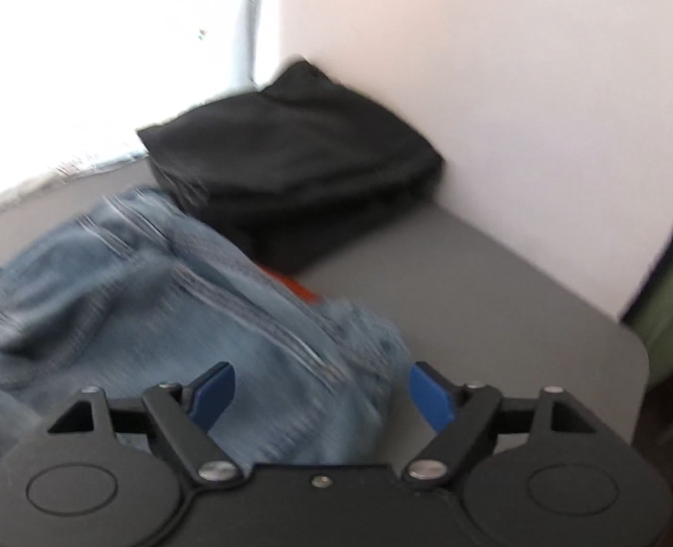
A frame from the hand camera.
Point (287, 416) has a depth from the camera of 18.7cm.
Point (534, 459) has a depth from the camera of 5.3cm.
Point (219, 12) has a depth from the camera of 47.7cm.
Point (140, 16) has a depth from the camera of 39.4cm.
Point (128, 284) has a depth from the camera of 21.8cm.
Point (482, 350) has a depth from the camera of 27.4cm.
